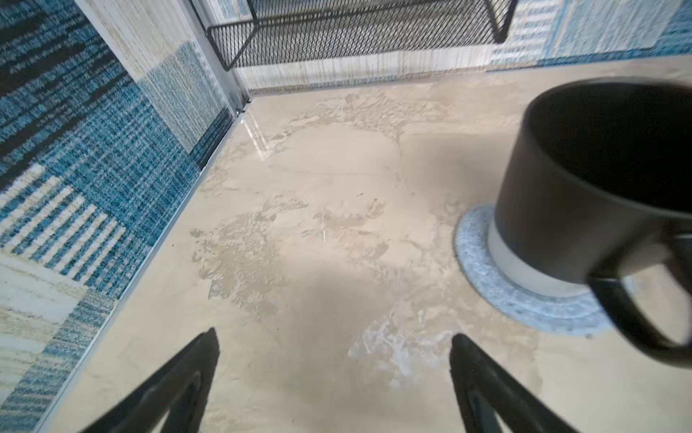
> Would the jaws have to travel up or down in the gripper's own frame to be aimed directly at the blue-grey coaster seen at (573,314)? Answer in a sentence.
In the gripper's own frame, the vertical direction toward the blue-grey coaster seen at (573,314) is down.
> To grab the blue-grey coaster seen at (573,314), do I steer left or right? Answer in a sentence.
Relative to the end effector, the blue-grey coaster seen at (573,314) falls on the right.
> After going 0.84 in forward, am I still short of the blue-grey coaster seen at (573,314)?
yes
